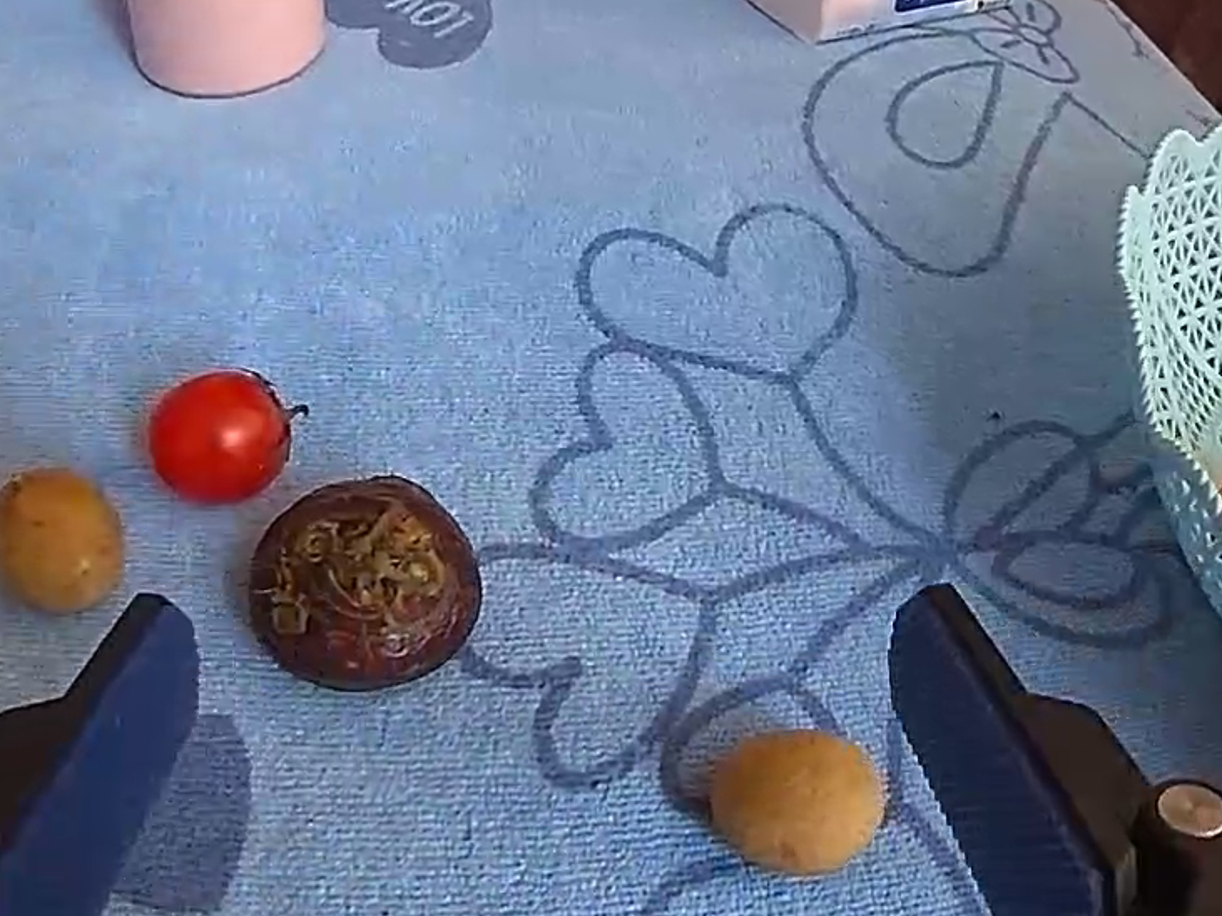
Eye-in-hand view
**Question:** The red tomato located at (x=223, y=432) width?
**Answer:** Roughly 0.028 meters

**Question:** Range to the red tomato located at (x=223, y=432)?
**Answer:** Roughly 0.187 meters

